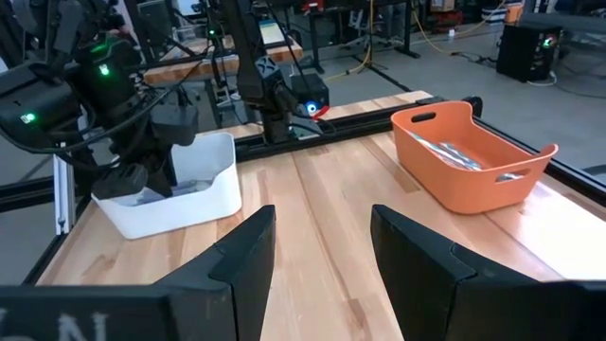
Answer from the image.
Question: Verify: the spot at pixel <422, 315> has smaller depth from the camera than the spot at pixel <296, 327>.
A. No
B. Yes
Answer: B

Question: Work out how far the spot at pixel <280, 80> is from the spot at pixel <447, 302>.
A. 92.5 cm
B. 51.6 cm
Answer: B

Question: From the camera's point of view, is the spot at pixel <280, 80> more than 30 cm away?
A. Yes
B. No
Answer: A

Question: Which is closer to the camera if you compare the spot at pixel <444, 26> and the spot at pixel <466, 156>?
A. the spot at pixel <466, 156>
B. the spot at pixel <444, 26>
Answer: A

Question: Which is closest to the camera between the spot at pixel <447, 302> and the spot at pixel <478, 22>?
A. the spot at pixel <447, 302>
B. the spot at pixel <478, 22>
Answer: A

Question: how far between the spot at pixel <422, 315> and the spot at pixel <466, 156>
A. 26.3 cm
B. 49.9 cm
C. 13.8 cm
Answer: B

